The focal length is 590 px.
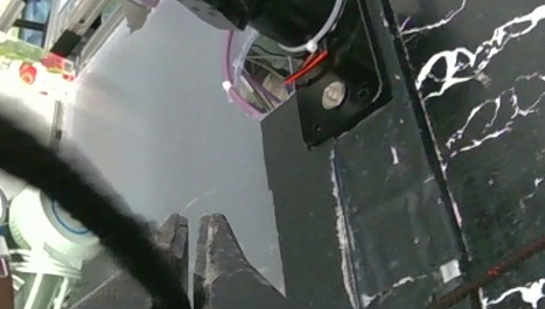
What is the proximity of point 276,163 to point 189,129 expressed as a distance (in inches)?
5.92

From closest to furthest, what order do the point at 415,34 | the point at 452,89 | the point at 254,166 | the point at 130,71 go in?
the point at 452,89 < the point at 415,34 < the point at 254,166 < the point at 130,71

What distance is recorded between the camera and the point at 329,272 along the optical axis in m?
0.36

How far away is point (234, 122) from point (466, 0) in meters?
0.21

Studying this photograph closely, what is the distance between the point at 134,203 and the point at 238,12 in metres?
0.28

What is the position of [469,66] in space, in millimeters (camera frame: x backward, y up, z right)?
(-332, 48, 106)

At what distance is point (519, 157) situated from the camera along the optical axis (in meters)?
0.29

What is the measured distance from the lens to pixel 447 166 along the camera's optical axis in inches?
12.57

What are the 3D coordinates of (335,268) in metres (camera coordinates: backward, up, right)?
(-0.354, -0.067, 0.036)

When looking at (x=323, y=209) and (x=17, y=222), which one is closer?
(x=323, y=209)

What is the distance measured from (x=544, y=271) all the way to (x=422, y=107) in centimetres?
11.7

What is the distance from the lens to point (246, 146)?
1.548 ft

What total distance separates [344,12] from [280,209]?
0.14m

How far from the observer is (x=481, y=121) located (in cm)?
31.4

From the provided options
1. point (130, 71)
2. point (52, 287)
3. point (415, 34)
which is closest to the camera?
point (415, 34)

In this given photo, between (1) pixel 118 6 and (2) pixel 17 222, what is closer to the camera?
(2) pixel 17 222

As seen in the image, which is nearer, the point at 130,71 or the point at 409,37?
the point at 409,37

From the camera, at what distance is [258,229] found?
423 mm

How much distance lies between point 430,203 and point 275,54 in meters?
0.21

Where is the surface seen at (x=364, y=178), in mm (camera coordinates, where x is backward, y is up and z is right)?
(-365, -15, 54)

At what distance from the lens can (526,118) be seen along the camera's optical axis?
0.968 ft

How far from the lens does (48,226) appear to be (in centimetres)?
55.4

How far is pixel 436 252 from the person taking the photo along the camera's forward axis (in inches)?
12.20
